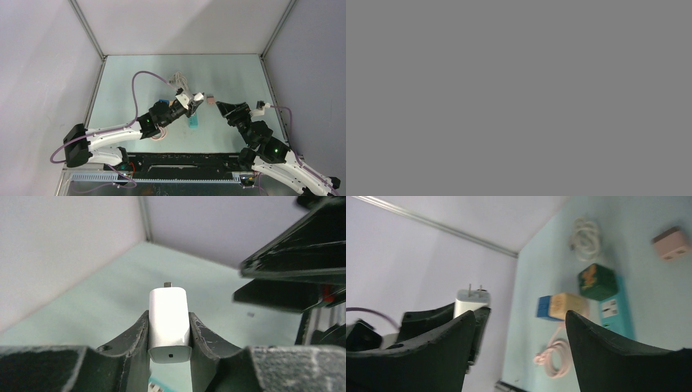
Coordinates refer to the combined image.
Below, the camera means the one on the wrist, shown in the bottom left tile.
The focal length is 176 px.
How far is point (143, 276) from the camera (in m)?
0.658
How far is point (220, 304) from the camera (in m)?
0.535
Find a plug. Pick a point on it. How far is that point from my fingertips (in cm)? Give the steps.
Where the fingertips would meet: pixel (171, 315), depth ≈ 14.9 cm
Plug: pixel (169, 318), depth ≈ 11.4 cm
Ahead = object depth - fingertip depth = 11.4 - 14.9 = -3.5 cm
Right of the fingertips ≈ 0.0 cm
Down from the fingertips ≈ -0.2 cm
Total distance = sqrt(ahead^2 + right^2 + down^2) = sqrt((-3.5)^2 + 0.0^2 + (-0.2)^2) = 3.5 cm
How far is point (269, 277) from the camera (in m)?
0.139
